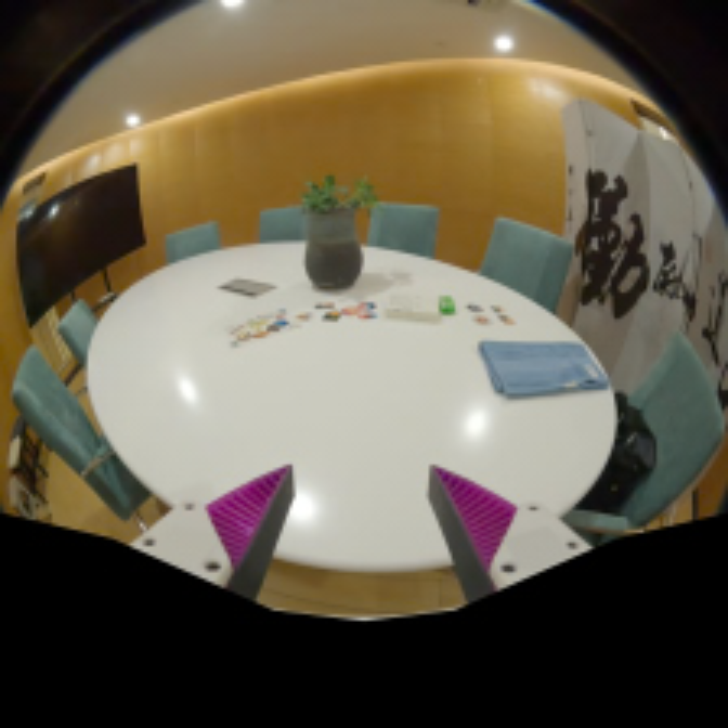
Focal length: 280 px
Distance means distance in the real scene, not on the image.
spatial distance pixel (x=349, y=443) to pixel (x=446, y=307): 53.1 cm
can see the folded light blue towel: 1
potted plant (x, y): (x=336, y=235)
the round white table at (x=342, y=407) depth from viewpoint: 51.0 cm
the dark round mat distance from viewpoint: not found
